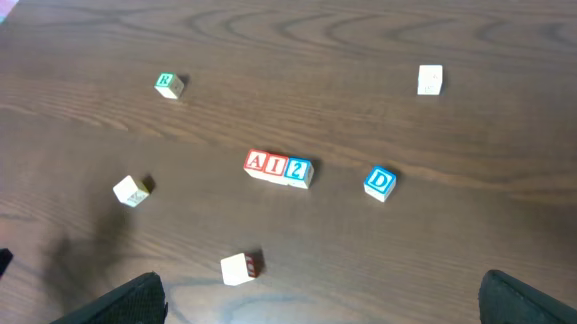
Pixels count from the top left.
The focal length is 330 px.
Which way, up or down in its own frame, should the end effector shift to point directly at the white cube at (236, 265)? Go down.
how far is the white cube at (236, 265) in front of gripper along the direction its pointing About 24.6 centimetres.
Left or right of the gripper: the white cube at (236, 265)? That's left.
